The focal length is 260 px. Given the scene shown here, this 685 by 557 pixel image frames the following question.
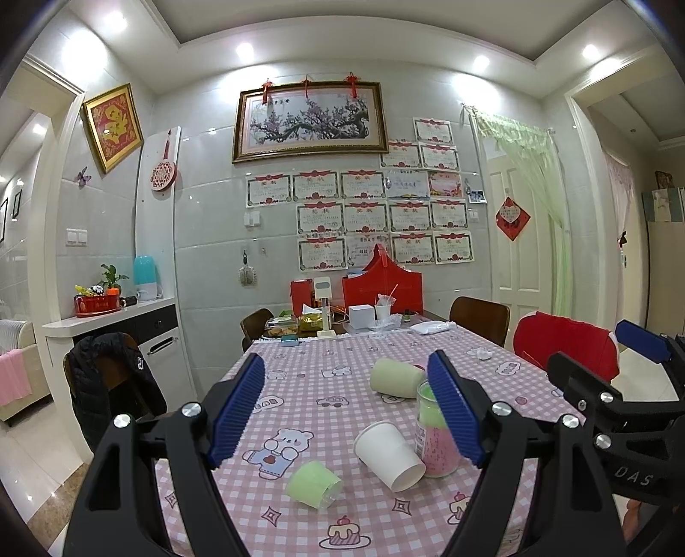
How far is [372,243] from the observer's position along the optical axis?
5.023 feet

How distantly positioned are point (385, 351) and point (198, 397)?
147.0 centimetres

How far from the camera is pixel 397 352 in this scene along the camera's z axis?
80.0cm

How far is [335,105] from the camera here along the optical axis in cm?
142.5

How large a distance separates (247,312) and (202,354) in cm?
45.2

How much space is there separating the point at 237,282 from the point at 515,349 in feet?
4.795

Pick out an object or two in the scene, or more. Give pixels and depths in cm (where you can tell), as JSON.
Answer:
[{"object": "light green cup", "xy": [314, 484], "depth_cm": 23.5}, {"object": "pink checked tablecloth", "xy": [342, 505], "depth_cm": 24.3}, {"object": "pale green cup", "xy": [396, 377], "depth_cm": 50.6}, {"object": "black jacket", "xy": [92, 389]}, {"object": "white paper cup", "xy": [389, 455], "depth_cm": 27.8}, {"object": "clear upright jar", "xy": [434, 432]}]

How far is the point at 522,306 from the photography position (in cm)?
213.1

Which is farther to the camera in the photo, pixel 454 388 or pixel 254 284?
pixel 254 284

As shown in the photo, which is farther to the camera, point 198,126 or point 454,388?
point 198,126

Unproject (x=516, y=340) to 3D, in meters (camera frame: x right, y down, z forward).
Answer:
(0.629, 0.197, 0.806)

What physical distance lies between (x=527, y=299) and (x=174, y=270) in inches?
114.85

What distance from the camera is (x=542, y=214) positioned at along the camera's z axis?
72.16 inches

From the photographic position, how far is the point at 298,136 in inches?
56.42

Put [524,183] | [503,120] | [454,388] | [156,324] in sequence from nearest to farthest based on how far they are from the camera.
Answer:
[454,388] → [156,324] → [503,120] → [524,183]

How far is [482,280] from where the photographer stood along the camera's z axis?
1.604 metres

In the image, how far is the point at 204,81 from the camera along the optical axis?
133.5 cm

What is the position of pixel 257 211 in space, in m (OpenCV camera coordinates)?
(-0.515, -0.446, 1.467)
